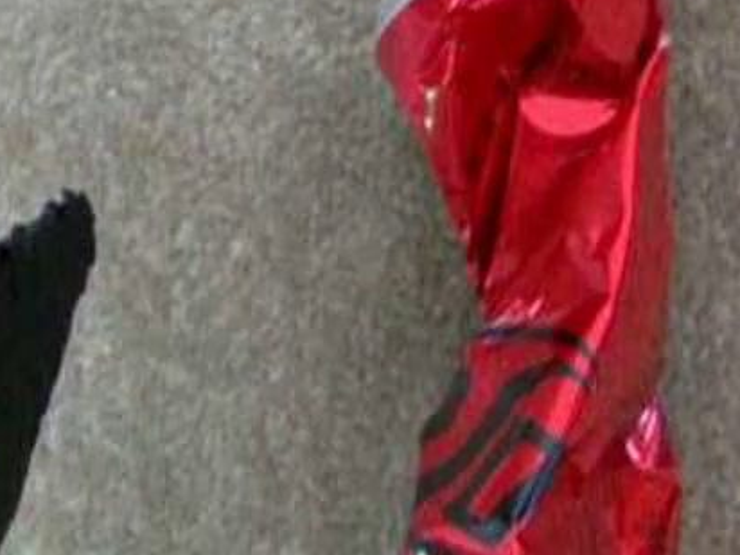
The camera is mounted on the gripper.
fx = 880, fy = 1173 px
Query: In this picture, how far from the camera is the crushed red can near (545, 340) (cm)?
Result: About 14.0 cm
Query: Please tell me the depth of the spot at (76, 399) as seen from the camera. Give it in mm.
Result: About 230 mm
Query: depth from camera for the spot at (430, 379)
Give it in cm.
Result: About 19.4 cm
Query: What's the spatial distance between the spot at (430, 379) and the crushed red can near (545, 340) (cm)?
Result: About 5.6 cm
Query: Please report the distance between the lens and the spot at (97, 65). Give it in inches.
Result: About 8.7 in
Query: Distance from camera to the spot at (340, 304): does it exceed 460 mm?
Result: No
